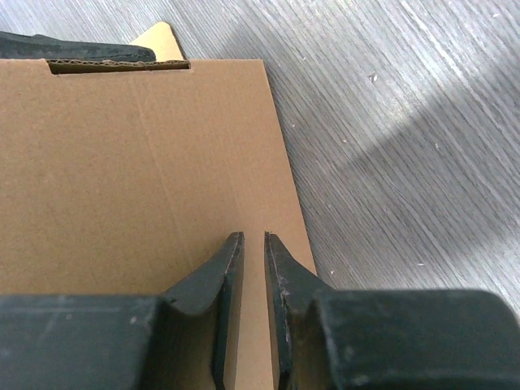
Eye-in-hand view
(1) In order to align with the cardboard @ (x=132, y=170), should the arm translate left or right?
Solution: left
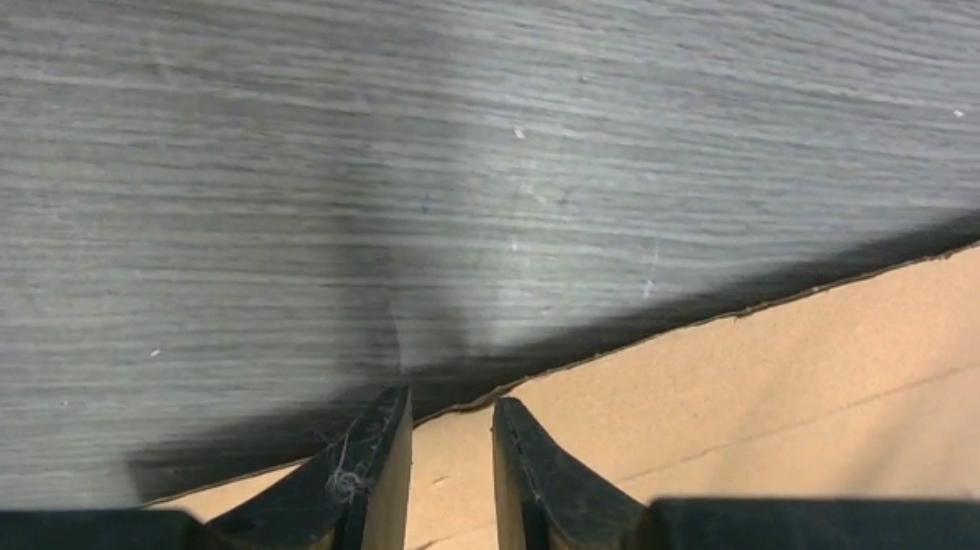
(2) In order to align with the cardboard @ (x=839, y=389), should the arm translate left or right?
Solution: right
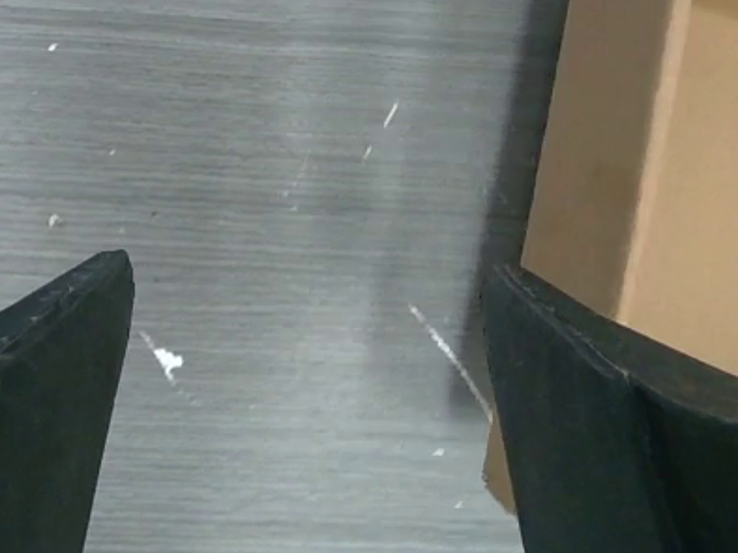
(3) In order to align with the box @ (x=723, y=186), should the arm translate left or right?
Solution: right
